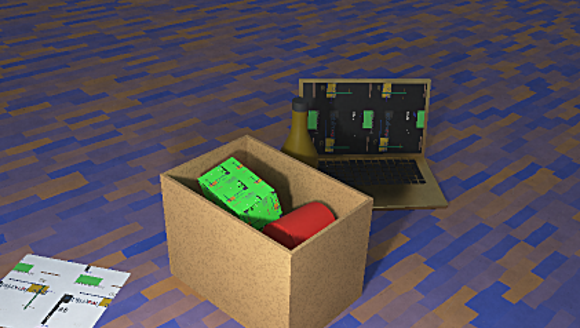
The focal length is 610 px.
the spot at 444,203 distance to camera: 4.5 feet
the laptop seen at 374,138 z distance from camera: 4.9 feet
deeper object, the spot at 324,144 vs the spot at 193,244: The spot at 324,144
depth of the spot at 451,142: 5.3 feet
depth at the spot at 39,298: 3.6 feet
the spot at 193,244–the laptop seen at 374,138 distance: 2.0 feet
